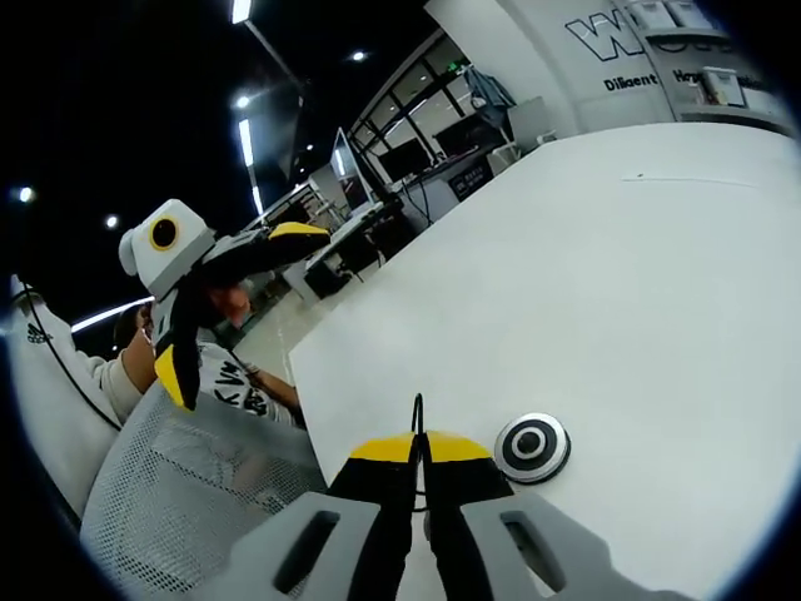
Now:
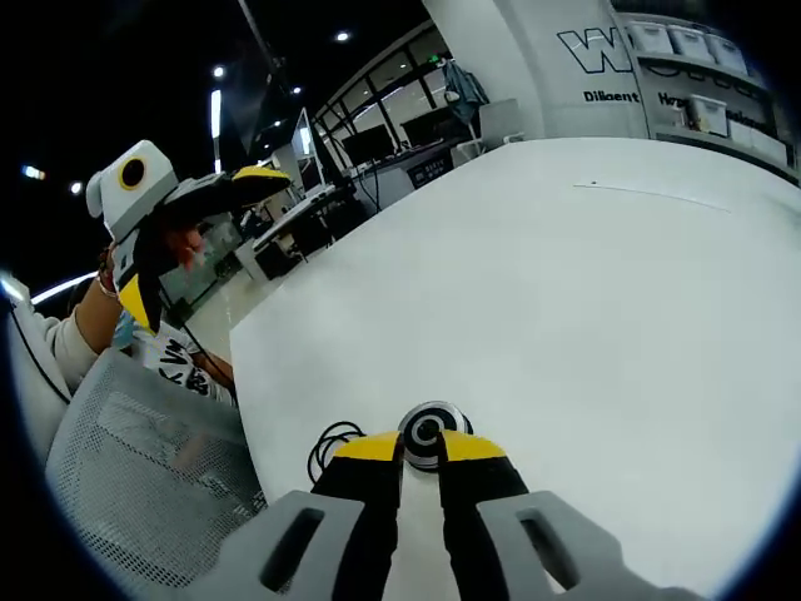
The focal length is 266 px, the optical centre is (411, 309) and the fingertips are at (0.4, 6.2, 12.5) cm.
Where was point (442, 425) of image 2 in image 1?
[543, 438]
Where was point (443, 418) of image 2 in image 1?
[542, 429]
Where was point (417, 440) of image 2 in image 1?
[517, 453]
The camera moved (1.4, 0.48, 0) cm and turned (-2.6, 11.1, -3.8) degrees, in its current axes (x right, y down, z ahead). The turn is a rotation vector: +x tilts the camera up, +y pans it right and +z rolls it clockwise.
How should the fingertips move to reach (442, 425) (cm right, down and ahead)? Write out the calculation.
Match in image 1: (543, 438)
Lens distortion: too large to triangulate
Estimated depth: about 13.4 cm
Right of the camera: about 1.7 cm
Down from the camera: about 6.3 cm
Offset = (right, down, depth) - fingertips = (1.7, 6.3, 13.4) - (0.4, 6.2, 12.5) = (1.3, 0.1, 0.9) cm
Between the fingers? maybe
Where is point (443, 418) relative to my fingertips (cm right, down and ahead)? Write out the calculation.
Match in image 1: (542, 429)
Lens distortion: too large to triangulate
Estimated depth: about 13.8 cm
Right of the camera: about 1.8 cm
Down from the camera: about 6.1 cm
Offset = (right, down, depth) - fingertips = (1.8, 6.1, 13.8) - (0.4, 6.2, 12.5) = (1.4, -0.1, 1.3) cm
Between the fingers? maybe
